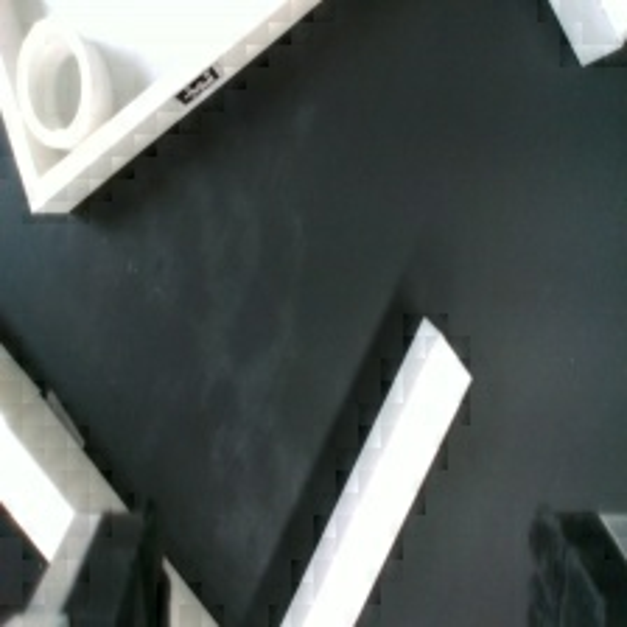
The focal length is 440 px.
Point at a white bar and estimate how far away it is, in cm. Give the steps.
Position in the image: (429, 387)
Edges: (354, 473), (412, 500)
Apparent span = sqrt((412 - 354)^2 + (500 - 473)^2) = 64 px
True span: about 3.2 cm
Distance from the camera = focal length * true span / apparent span = 440 * 3.2 / 64 = 22.0 cm
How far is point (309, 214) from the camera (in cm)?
24.0
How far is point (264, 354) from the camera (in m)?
0.244
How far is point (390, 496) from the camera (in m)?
0.215
